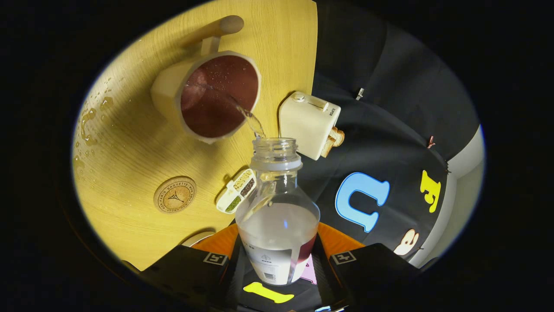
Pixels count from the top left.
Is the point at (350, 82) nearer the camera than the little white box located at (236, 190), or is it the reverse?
the little white box located at (236, 190)
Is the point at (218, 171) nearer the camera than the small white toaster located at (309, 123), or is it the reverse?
the point at (218, 171)
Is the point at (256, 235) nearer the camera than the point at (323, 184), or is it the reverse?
the point at (256, 235)
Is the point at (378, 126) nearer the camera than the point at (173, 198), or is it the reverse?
the point at (173, 198)
